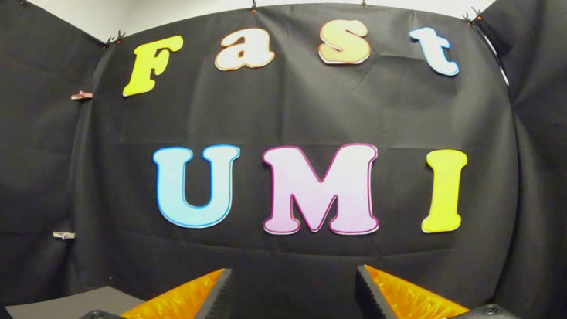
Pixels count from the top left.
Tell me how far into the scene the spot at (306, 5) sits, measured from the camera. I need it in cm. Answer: 87.4 centimetres
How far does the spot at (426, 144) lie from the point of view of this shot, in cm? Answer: 69.8 centimetres
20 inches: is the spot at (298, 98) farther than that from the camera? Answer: yes
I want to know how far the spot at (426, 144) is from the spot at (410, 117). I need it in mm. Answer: 113 millimetres
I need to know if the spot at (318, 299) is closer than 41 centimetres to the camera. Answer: no
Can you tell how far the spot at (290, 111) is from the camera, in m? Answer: 0.796 metres
